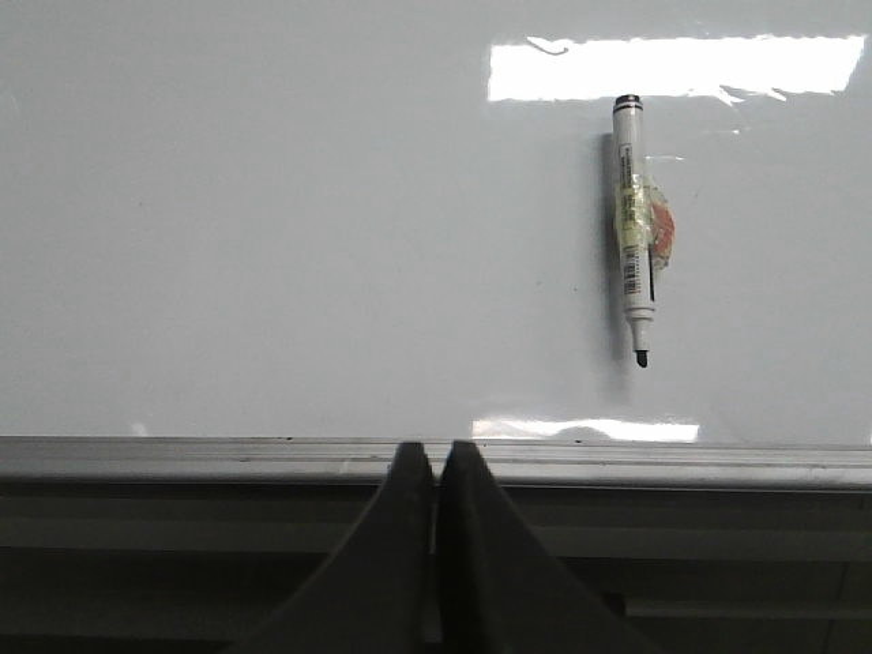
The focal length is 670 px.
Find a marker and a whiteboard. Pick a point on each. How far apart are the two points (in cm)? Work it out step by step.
Marker: at (634, 203), depth ≈ 32.3 cm
Whiteboard: at (289, 218), depth ≈ 34.7 cm
Difference across the image ≈ 17.1 cm
Depth difference = 34.7 − 32.3 = 2.4 cm
Distance = √(difference across the image² + depth difference²) = √(17.1² + 2.4²) = 17.3 cm
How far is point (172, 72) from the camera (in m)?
0.366
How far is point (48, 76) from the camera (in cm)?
36.5
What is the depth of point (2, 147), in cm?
35.5
